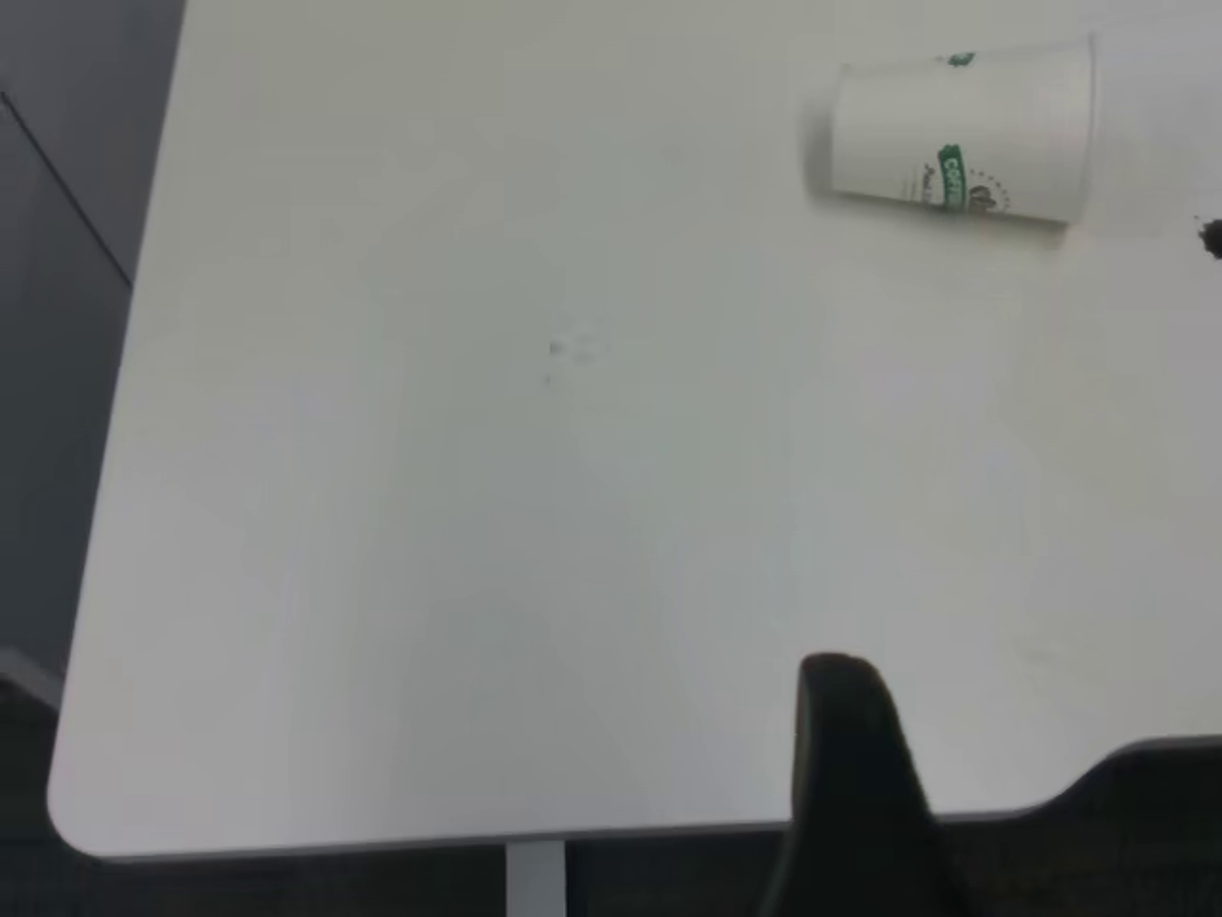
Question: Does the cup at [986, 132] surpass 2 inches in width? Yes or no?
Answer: Yes.

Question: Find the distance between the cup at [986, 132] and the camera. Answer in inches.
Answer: About 22 inches from the camera.

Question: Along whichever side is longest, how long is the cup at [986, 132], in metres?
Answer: It's 0.12 metres long.

